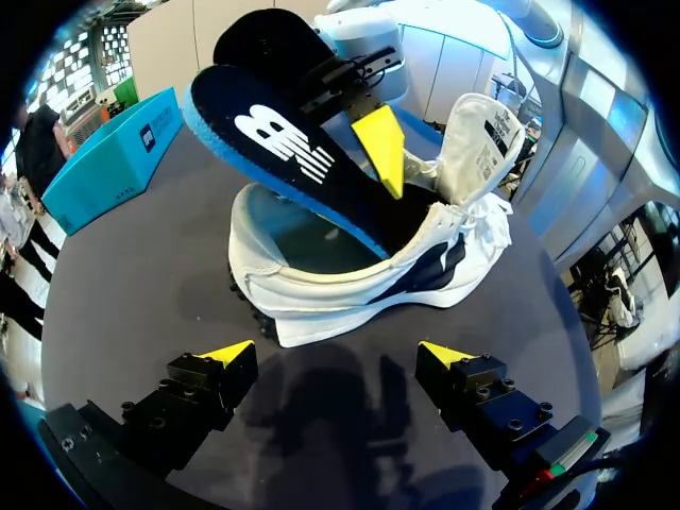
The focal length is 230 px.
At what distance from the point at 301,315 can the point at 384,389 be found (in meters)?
0.096

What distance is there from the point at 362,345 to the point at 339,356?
2.2 centimetres

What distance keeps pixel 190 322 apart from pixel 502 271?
358 millimetres

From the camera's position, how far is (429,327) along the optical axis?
19.1 cm

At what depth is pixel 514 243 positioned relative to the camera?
0.847 feet

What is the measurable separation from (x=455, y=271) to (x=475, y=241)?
1.35 inches

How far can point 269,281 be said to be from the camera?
0.381 feet

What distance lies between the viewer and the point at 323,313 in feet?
0.475

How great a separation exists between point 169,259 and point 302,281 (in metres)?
0.207

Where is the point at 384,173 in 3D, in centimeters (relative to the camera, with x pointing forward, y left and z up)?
(8.7, -1.9, 3.6)

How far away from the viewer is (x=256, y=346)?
0.570ft

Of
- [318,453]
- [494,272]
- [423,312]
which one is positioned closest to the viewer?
[318,453]

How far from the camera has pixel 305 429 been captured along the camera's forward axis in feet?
0.454

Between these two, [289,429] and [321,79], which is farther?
[289,429]

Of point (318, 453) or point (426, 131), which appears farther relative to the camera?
point (426, 131)

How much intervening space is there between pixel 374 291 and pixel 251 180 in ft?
0.844

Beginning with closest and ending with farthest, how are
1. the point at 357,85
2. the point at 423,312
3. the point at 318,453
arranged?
the point at 357,85 < the point at 318,453 < the point at 423,312

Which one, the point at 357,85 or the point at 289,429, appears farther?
the point at 289,429

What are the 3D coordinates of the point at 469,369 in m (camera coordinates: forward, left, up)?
(0.062, -0.046, -0.038)

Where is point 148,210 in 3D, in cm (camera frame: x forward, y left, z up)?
(25.9, 30.6, 8.0)

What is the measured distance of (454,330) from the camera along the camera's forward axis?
0.189m

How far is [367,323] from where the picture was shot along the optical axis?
0.629ft

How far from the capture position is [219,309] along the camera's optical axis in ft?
0.620
